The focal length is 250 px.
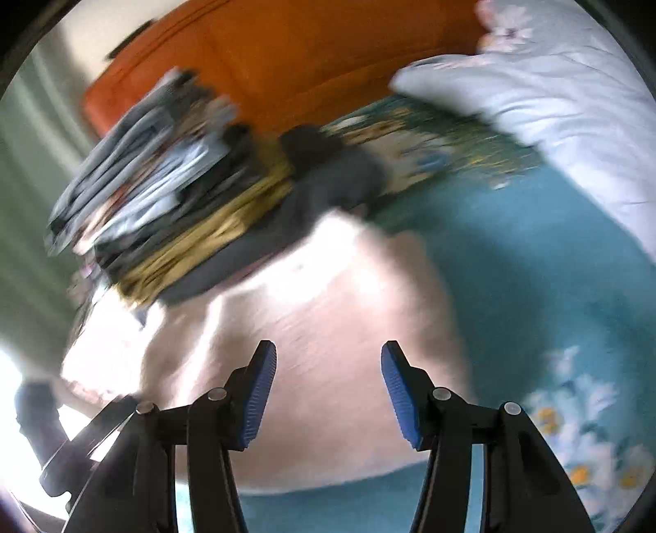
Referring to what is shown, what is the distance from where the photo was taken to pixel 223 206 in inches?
9.15

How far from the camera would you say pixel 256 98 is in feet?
1.629

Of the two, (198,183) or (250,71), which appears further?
(250,71)

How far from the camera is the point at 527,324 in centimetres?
15.1

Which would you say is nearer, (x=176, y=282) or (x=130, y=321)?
(x=176, y=282)

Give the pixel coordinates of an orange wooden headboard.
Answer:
[308, 62]

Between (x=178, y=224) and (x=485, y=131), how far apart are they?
1.578ft

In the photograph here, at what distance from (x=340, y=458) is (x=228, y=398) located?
87mm

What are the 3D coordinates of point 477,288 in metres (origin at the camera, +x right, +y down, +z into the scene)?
(0.130, 0.005, 0.190)

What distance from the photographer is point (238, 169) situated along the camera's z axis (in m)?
0.220

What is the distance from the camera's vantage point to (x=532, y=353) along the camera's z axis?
0.137 metres

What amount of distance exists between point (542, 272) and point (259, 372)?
23.6 centimetres

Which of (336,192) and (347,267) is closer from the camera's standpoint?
(347,267)

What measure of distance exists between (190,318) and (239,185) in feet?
0.521

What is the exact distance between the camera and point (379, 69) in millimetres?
502

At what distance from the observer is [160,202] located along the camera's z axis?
0.199m

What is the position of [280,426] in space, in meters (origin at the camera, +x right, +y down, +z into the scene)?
(-0.030, 0.093, 0.142)

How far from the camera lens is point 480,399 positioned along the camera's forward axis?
140 mm
